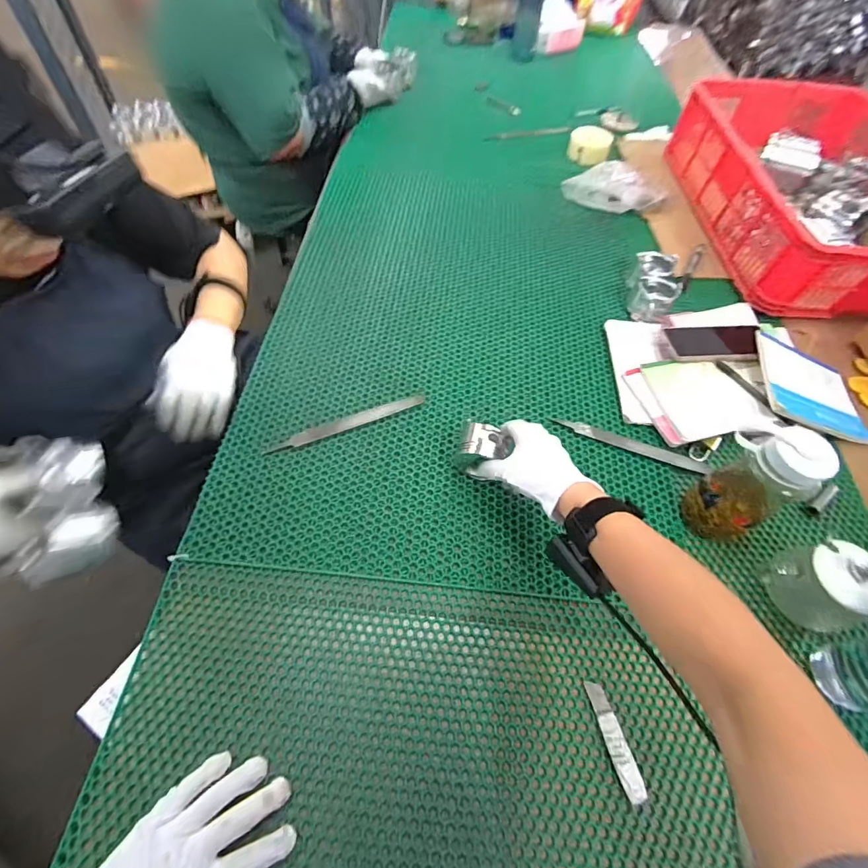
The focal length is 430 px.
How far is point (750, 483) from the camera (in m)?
0.475
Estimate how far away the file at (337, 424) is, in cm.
63.3
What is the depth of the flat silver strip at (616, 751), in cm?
45.4
